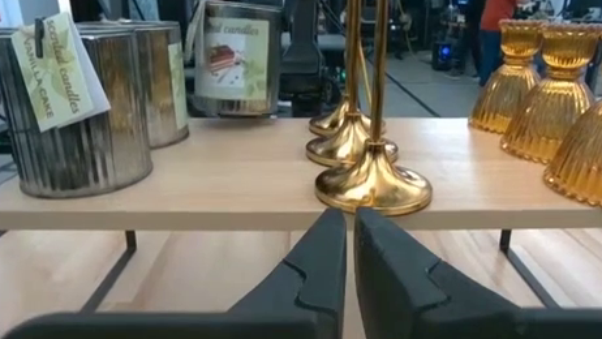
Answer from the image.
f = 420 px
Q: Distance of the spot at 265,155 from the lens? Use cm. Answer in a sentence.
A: It's 31.1 cm away.
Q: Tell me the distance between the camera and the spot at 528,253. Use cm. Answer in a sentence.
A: I'd say 44.8 cm.
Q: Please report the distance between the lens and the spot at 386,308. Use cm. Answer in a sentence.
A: I'd estimate 8.0 cm.
